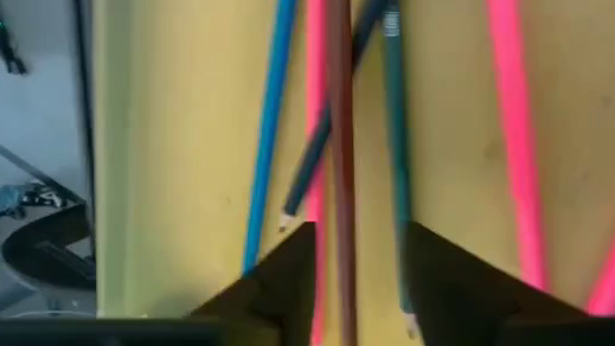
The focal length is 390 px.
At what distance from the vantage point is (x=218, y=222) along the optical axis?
0.664 feet

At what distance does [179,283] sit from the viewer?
23.6cm

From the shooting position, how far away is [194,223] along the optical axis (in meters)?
0.212

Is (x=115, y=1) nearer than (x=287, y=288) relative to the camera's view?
No

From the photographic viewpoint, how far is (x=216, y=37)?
166mm

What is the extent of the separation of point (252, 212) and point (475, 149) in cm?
10.4

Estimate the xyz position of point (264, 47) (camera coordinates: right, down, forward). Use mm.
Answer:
(-17, -50, 154)

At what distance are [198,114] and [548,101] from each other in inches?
5.70

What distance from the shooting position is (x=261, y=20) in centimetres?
15.1

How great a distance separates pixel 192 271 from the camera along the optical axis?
22.6cm

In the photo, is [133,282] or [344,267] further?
[133,282]

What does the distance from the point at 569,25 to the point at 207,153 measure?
15.3cm

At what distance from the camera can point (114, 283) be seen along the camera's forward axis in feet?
0.819

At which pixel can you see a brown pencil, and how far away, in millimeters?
(341, 194), 149 millimeters

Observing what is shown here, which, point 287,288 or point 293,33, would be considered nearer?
point 287,288

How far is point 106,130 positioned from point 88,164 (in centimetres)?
2.6

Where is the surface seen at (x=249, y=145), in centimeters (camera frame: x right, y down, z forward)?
(-2.6, -1.3, 17.4)

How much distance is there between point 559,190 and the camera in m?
0.114
